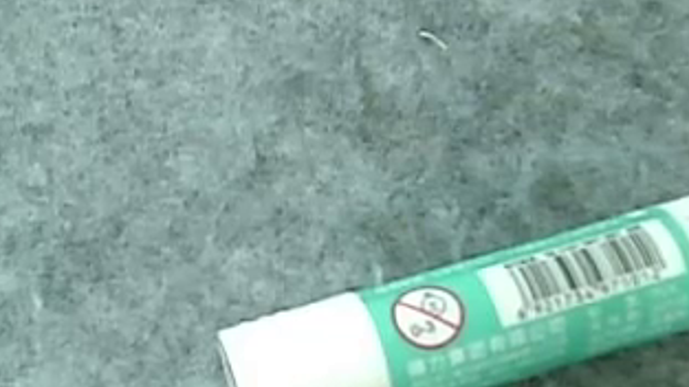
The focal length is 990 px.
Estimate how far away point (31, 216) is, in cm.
16.4
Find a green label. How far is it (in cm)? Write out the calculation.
Pixel: (489, 322)
Endpoints: (520, 247), (555, 365)
Span in the image = √((555 - 520)² + (365 - 247)²) = 123 px
Actual span ≈ 1.8 cm
Distance = focal length · actual span / span in the image = 990 · 1.8 / 123 = 14.5 cm
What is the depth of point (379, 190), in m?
0.165
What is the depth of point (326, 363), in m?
0.138
